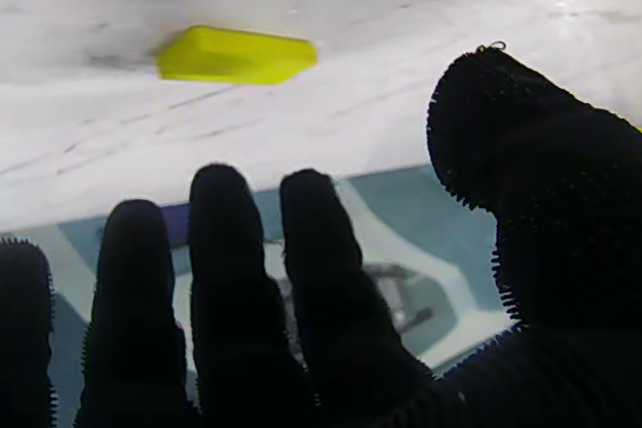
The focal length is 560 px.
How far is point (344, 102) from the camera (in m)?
0.240
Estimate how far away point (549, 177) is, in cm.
6.7
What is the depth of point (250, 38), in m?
0.149
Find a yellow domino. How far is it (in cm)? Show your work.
Position in the image: (236, 54)
Endpoints: (156, 50), (317, 63)
Span in the image = sqrt((317 - 156)**2 + (63 - 50)**2) = 162 px
Real span ~ 4.6 cm
Distance from the camera = focal length * real span / span in the image = 560 * 4.6 / 162 = 15.9 cm
